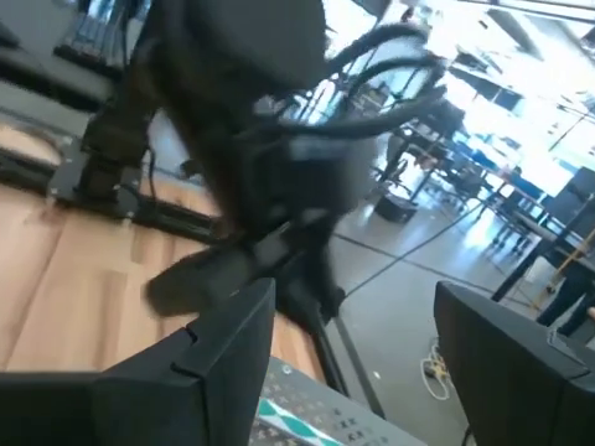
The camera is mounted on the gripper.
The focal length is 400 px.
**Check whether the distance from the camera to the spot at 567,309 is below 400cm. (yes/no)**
Yes

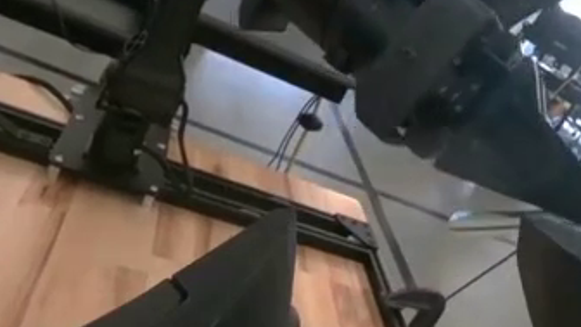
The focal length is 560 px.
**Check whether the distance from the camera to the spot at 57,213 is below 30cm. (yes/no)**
No

